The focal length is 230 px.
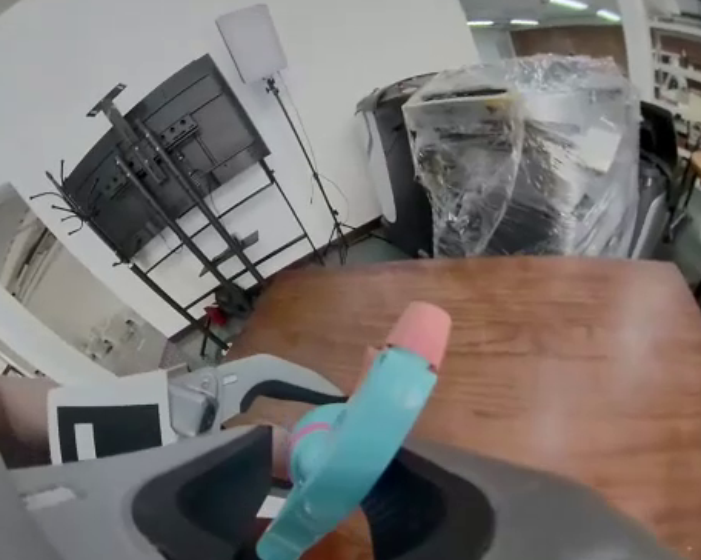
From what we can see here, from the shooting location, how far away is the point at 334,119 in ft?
4.545

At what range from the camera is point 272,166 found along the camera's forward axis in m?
1.368

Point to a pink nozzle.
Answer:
[423, 330]

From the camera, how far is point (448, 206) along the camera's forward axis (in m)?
0.689

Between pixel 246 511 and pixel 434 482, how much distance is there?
0.080m

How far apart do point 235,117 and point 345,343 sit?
136.3 cm

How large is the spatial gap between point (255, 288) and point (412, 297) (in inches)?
66.93

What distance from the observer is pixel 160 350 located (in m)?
1.916

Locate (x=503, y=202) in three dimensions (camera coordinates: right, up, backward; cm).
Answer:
(30.4, 15.8, -42.8)

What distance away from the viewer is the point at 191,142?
101.6 cm

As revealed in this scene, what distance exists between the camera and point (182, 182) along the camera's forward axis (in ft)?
3.368

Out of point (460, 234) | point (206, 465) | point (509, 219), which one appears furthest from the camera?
point (460, 234)

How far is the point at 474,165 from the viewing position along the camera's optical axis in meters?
0.501

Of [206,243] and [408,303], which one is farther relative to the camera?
[206,243]

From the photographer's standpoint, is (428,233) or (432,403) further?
(428,233)

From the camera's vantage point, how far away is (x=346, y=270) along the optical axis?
1.899ft

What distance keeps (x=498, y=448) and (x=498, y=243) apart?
1.794 feet

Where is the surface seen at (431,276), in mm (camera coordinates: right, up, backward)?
(162, 9, -465)
